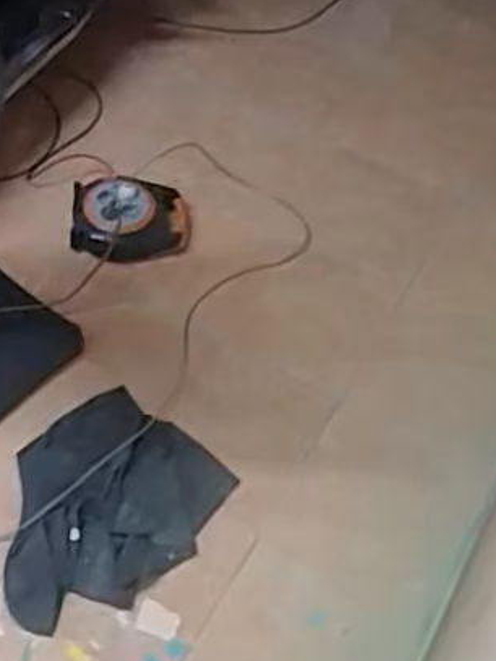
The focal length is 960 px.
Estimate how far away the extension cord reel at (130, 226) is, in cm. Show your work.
Endpoints: (71, 221), (192, 222)
Actual size ≈ 24.5 cm
Size in pixels = √((192 − 71)² + (222 − 221)²) = 121 px
Distance = focal length × actual size ÷ size in pixels = 960 × 24.5 ÷ 121 = 194.4 cm
